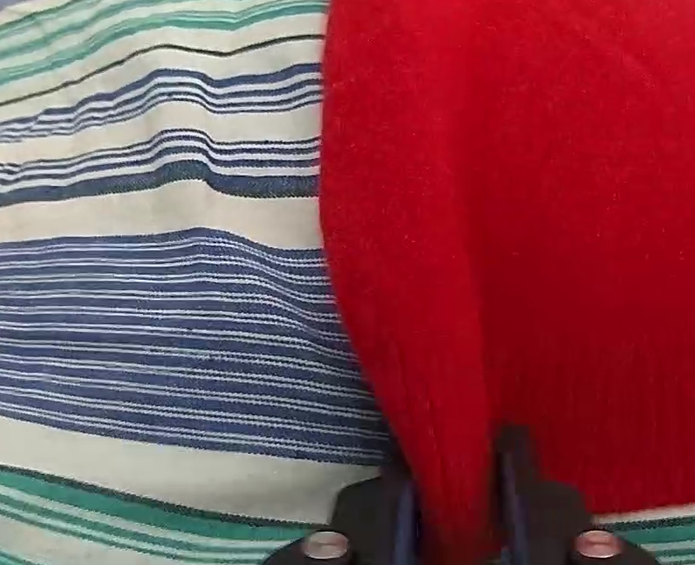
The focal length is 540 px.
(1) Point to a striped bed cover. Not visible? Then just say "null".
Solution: x=47, y=215
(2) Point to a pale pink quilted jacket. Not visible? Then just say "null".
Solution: null
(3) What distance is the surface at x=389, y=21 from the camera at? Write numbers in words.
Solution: Fourteen centimetres
